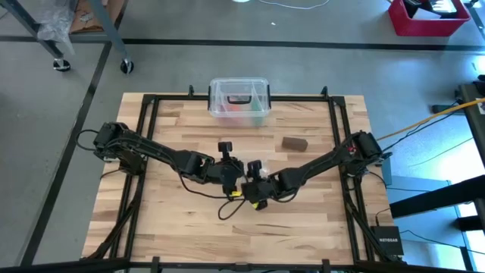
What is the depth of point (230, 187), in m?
0.816
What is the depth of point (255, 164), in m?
0.889
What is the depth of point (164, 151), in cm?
68.1
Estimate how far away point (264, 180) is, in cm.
85.6
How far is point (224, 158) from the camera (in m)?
0.828
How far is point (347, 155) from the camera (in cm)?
67.0
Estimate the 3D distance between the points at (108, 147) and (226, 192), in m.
0.393
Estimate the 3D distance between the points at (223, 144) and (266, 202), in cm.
28.5
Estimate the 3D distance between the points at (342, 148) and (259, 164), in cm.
31.9
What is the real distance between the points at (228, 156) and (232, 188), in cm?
10.8
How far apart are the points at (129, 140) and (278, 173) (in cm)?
45.6
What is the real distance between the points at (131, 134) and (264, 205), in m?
0.528
